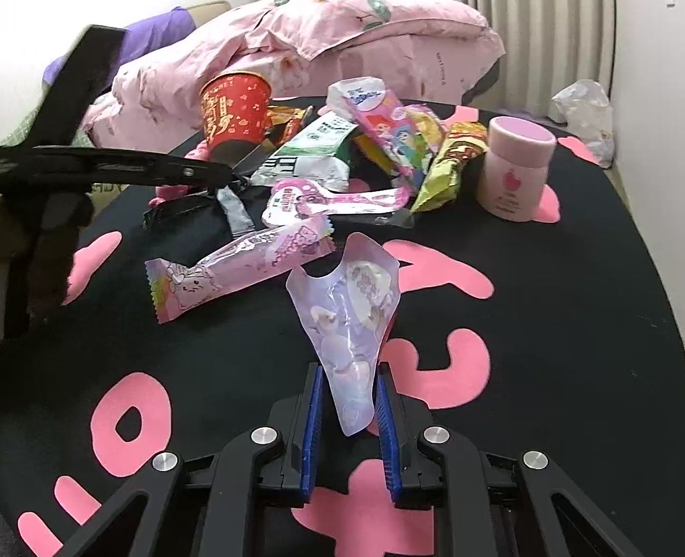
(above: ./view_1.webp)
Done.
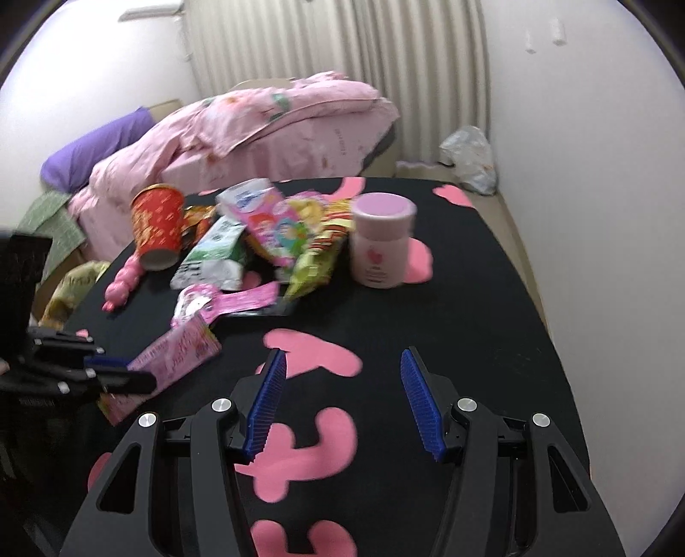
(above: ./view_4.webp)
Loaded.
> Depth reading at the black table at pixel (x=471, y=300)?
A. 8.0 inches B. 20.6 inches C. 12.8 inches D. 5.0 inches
A.
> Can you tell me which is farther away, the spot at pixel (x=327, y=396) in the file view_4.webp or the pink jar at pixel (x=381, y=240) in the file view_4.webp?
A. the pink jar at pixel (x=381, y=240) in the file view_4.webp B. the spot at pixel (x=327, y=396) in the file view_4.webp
A.
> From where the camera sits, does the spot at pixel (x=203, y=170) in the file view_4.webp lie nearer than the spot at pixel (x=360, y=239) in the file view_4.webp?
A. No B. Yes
A.
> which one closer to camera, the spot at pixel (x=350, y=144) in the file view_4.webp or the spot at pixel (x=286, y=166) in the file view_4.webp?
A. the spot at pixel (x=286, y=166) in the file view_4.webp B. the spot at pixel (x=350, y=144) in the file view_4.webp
A.
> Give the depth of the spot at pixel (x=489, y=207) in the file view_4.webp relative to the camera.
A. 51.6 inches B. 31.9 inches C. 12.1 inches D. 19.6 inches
A.
